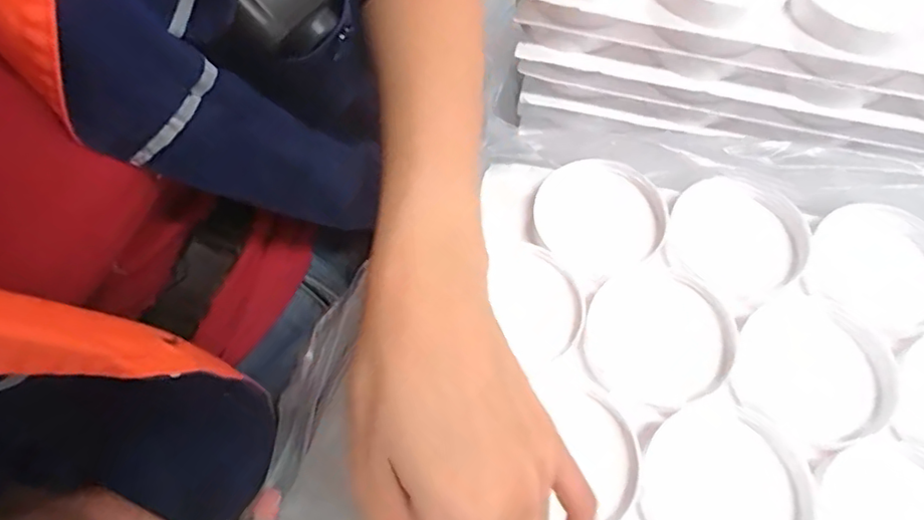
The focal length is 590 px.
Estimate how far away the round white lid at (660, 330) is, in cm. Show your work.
Edge pixels: (582, 339), (736, 338)
Real size ≈ 8.4 cm
Apparent size = sqrt((736 - 582)^2 + (339 - 338)^2) = 154 px
Distance from the camera = focal length * real size / apparent size = 590 * 8.4 / 154 = 32.2 cm
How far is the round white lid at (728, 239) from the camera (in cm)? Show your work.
Edge pixels: (686, 188), (795, 278)
Real size ≈ 8.3 cm
Apparent size = sqrt((795 - 686)^2 + (278 - 188)^2) = 141 px
Distance from the camera = focal length * real size / apparent size = 590 * 8.3 / 141 = 34.7 cm
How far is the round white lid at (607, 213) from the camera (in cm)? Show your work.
Edge pixels: (533, 218), (667, 218)
Real size ≈ 8.1 cm
Apparent size = 667 - 533 = 134 px
Distance from the camera = focal length * real size / apparent size = 590 * 8.1 / 134 = 35.7 cm
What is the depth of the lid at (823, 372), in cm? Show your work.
Edge pixels: (744, 324), (889, 418)
Real size ≈ 9.1 cm
Apparent size = sqrt((889 - 744)^2 + (418 - 324)^2) = 173 px
Distance from the camera = focal length * real size / apparent size = 590 * 9.1 / 173 = 31.0 cm
